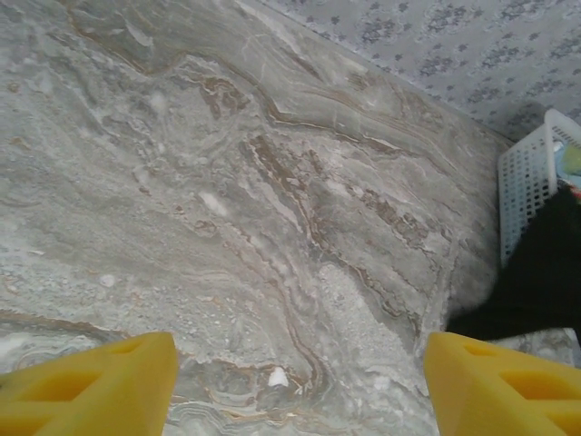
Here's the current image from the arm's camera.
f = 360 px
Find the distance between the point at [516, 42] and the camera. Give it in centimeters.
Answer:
47.9 centimetres.
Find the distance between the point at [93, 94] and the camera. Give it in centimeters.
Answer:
31.1 centimetres.
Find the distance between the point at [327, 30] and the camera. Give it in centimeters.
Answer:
48.0 centimetres.
